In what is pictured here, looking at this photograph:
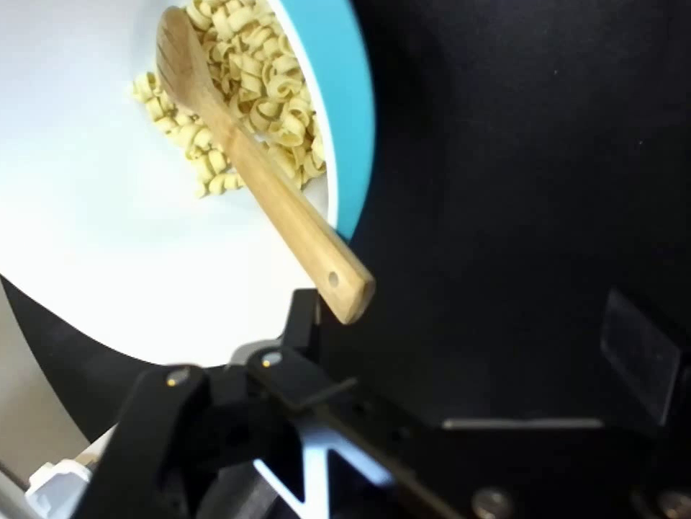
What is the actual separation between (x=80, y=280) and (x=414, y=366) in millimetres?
285

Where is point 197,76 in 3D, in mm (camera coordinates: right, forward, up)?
(-93, 339, 116)

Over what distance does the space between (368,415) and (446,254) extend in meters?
0.33

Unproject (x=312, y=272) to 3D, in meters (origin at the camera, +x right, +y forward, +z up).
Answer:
(-0.015, 0.243, -0.006)

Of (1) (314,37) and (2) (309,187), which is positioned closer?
(1) (314,37)

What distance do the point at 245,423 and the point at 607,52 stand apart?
0.30 meters

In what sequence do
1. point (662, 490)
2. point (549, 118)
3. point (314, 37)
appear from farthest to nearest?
point (549, 118), point (314, 37), point (662, 490)

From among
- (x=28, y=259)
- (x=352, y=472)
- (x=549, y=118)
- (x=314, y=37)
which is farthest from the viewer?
(x=28, y=259)

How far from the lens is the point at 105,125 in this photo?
422mm

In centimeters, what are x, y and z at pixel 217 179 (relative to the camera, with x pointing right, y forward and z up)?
(-10.6, 44.6, 6.7)

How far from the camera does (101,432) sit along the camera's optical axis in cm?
77.7

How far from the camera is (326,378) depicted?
4.19 inches

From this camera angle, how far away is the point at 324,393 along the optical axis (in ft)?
0.32

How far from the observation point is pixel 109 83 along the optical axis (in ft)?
1.36

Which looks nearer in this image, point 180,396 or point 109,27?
point 180,396

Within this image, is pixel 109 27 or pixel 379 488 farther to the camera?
pixel 109 27

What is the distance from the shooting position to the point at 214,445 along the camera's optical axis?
11.2cm

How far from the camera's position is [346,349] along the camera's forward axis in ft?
1.67

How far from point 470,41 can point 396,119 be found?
73mm

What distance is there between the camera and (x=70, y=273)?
39.4 centimetres

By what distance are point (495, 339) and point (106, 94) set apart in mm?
365

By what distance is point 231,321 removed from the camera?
0.36 metres

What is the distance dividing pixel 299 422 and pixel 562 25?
303mm
